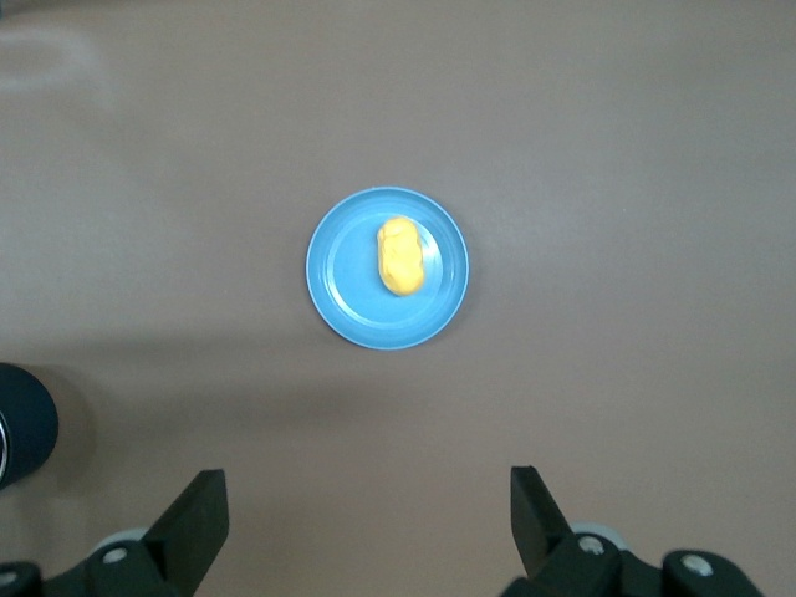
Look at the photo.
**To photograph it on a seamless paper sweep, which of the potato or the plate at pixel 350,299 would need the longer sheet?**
the plate

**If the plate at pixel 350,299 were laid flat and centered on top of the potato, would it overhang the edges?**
yes

